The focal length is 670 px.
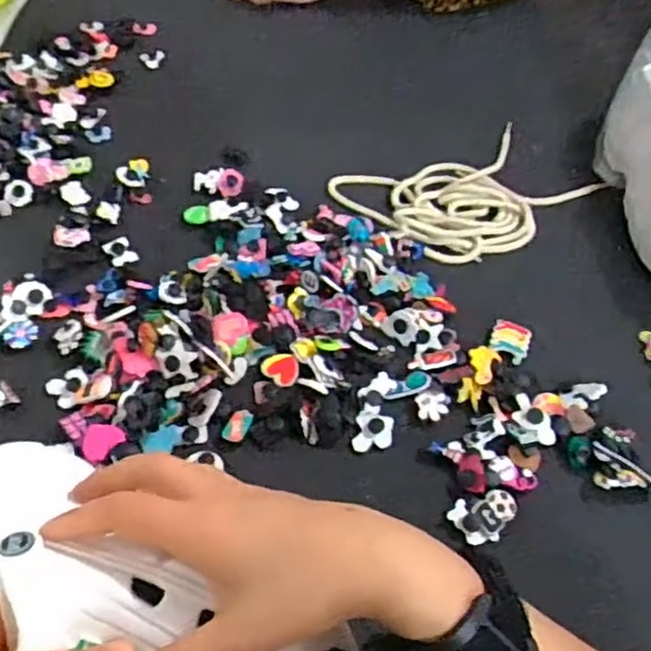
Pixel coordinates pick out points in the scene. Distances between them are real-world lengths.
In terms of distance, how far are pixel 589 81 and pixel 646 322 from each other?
14.06 inches

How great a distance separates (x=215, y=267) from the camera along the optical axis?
1.753ft

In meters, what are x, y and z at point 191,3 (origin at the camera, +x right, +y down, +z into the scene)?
(-0.163, -0.388, 0.833)

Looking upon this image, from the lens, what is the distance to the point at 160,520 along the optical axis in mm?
288

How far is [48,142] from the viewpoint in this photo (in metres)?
0.638

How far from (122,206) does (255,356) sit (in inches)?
8.06

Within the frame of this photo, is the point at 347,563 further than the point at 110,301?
No

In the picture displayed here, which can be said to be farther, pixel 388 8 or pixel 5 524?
pixel 388 8

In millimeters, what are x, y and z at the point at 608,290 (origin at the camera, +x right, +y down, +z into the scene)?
(234, -28, 564)

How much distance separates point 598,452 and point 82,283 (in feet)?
1.346

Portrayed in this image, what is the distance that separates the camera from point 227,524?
10.88 inches

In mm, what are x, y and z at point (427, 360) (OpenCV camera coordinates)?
(75, 26, 503)

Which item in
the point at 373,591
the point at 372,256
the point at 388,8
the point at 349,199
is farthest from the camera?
the point at 388,8

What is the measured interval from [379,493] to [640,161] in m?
0.389

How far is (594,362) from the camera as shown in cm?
57.0

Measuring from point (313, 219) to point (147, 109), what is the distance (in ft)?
0.830

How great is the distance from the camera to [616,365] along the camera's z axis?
0.544 metres

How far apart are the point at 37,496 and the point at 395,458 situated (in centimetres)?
22.9

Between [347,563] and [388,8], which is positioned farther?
[388,8]

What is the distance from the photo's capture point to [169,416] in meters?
0.462

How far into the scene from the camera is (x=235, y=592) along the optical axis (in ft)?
0.880

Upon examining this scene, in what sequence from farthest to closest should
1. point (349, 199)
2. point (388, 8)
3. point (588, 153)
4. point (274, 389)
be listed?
point (388, 8) > point (588, 153) > point (349, 199) > point (274, 389)

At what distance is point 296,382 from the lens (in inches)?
19.02
